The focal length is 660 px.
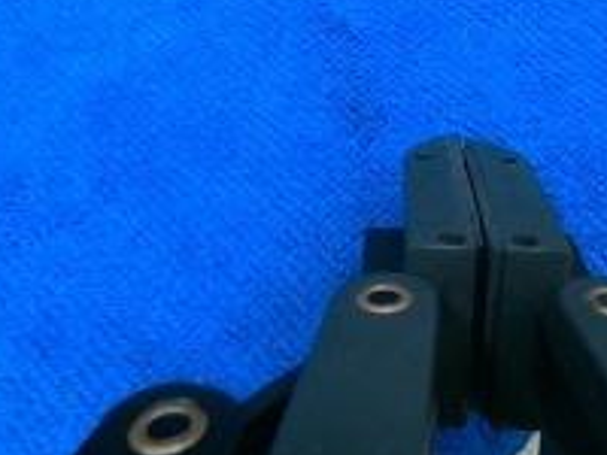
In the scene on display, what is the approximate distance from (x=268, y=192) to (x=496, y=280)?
0.04 m

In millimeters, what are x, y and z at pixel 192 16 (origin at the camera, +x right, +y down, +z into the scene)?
(-23, -45, 142)

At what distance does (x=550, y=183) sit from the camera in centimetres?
10.3

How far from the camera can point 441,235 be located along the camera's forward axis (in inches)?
3.08

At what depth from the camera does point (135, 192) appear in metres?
0.11

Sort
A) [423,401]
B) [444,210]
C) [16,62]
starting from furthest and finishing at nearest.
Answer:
[16,62]
[444,210]
[423,401]

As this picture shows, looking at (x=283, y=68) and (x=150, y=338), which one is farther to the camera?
(x=283, y=68)

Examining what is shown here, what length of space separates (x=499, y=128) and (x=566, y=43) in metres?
0.03

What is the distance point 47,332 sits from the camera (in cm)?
10.1

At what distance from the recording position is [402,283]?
0.07 metres

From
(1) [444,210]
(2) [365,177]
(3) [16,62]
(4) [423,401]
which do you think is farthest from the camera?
(3) [16,62]

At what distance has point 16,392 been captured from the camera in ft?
0.32

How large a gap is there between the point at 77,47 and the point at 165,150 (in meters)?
0.03

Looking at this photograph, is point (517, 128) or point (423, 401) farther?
point (517, 128)

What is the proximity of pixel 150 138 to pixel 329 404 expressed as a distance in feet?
0.23

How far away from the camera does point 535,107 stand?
12.3 cm

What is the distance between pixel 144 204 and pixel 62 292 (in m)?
0.02

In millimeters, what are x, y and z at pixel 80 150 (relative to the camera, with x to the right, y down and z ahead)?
(-36, -13, 114)

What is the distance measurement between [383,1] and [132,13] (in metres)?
0.05

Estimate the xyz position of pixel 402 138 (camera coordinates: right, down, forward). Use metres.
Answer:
(0.017, -0.015, 0.109)

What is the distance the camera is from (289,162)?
0.11 m

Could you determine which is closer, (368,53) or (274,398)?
(274,398)

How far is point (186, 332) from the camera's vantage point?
98 millimetres
